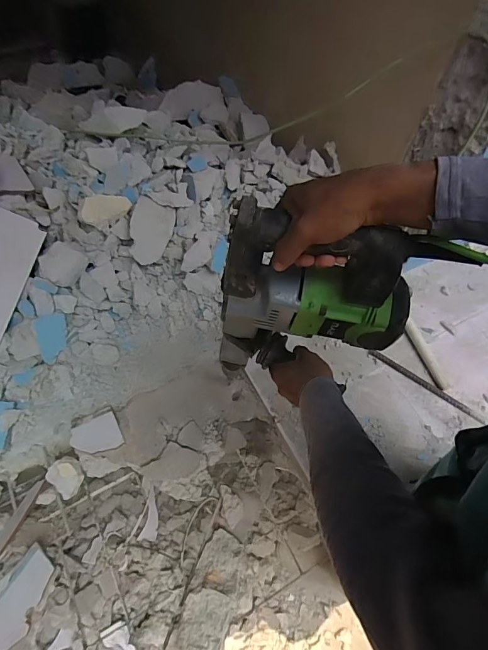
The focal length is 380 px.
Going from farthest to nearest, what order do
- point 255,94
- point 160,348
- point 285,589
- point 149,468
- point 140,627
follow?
point 255,94
point 285,589
point 140,627
point 160,348
point 149,468

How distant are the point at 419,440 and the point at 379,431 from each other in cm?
9.0

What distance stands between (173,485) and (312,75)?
4.087 feet

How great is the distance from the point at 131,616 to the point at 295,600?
48.1 cm

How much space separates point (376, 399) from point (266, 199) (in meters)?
0.621

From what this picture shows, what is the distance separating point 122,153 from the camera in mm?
1043

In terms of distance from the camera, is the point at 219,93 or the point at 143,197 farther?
the point at 219,93

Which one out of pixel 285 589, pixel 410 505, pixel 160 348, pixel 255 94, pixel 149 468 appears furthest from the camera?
pixel 255 94

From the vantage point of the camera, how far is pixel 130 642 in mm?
1053

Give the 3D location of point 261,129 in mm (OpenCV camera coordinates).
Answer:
(63, -691, 1361)

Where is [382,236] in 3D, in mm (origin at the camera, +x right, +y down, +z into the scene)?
(140, -90, 389)

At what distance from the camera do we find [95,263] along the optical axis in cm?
94.6

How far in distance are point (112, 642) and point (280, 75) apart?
1735 millimetres

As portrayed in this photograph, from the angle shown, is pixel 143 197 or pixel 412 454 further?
pixel 143 197

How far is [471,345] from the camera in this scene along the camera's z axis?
3.268 ft

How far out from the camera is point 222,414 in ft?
2.903

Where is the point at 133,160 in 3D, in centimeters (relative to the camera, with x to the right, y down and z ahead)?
(-29.9, -44.5, 104.0)

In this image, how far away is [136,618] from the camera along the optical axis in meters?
1.073

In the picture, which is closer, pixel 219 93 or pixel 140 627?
pixel 140 627

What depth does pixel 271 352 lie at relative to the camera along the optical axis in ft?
1.976

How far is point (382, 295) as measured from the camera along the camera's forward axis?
17.25 inches

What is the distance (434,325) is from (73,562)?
1.194 meters

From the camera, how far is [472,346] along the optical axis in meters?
0.995
